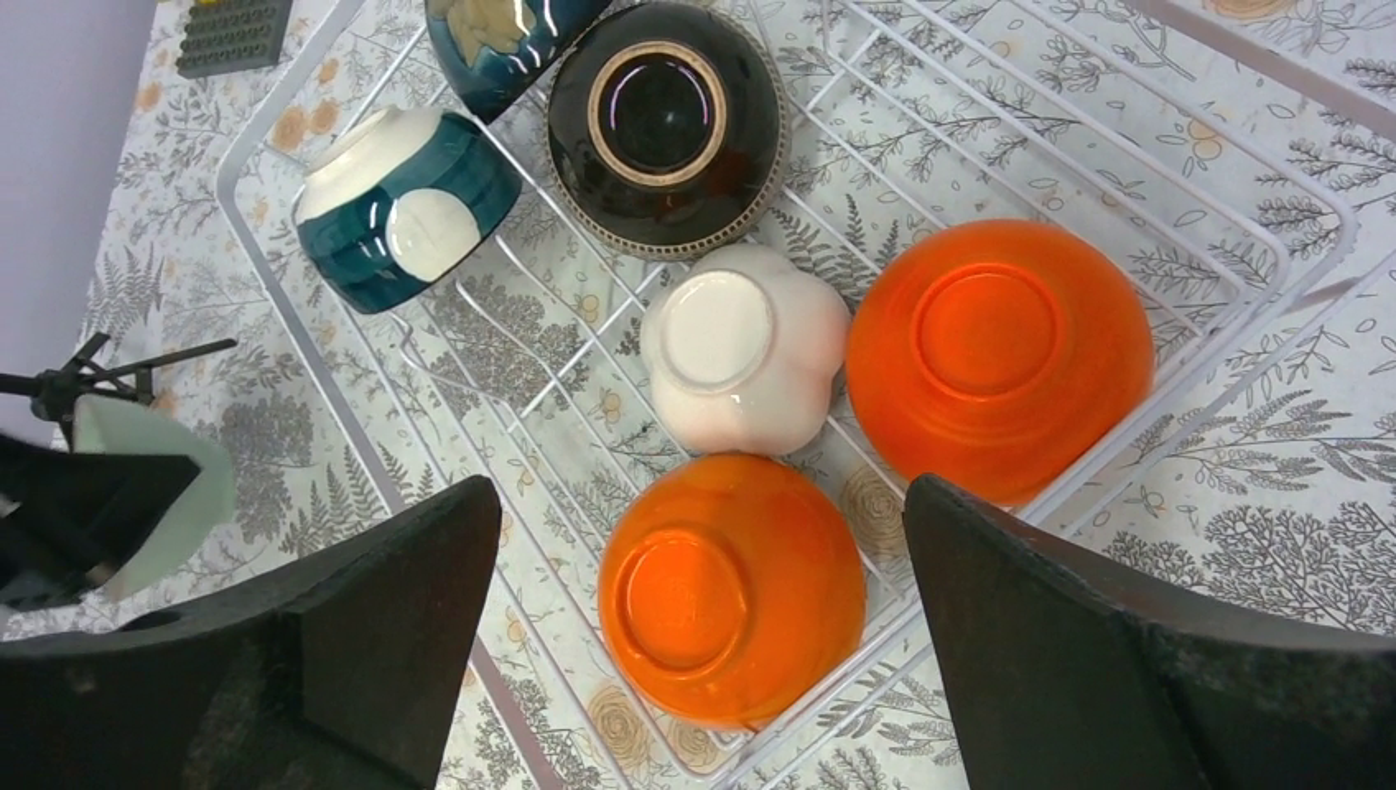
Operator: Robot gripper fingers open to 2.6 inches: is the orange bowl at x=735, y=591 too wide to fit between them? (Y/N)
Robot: Y
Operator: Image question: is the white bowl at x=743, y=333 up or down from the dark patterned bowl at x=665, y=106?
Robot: down
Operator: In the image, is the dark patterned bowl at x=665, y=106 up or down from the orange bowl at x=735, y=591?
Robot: up
